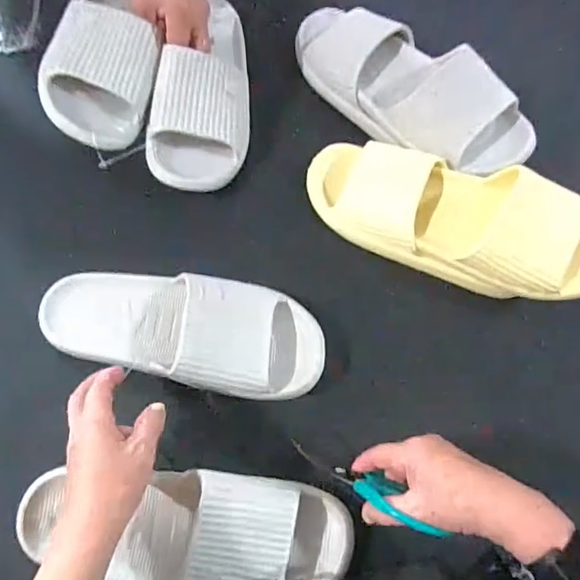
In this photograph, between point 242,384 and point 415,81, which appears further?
point 415,81

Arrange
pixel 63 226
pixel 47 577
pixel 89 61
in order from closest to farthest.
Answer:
pixel 47 577, pixel 89 61, pixel 63 226

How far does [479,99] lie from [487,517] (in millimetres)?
421

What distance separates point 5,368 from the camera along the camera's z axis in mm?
662

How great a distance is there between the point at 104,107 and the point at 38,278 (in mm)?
256

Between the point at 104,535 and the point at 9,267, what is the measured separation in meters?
0.443

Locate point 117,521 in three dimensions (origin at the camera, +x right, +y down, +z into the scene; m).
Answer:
(-0.123, 0.165, 0.369)

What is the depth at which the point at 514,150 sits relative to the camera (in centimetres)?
57.9

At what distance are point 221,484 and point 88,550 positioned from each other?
11.7 cm

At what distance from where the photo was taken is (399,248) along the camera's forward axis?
56.2 centimetres

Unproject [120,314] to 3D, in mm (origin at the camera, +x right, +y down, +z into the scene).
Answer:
(-171, 26, 531)

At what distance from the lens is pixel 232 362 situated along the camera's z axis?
490 mm

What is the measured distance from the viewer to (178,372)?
1.547 feet

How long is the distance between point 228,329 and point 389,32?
404 millimetres

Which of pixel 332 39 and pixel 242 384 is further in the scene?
pixel 332 39

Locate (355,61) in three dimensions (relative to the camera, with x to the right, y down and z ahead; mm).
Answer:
(78, -270, 630)

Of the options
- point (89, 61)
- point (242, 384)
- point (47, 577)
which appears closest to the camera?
point (47, 577)

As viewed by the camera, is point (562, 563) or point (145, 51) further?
point (145, 51)

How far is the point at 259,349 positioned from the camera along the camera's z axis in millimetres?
500

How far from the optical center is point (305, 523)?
1.538 ft

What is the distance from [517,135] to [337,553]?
18.43 inches

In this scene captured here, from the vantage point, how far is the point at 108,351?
0.513 metres

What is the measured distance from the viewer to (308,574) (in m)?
0.456
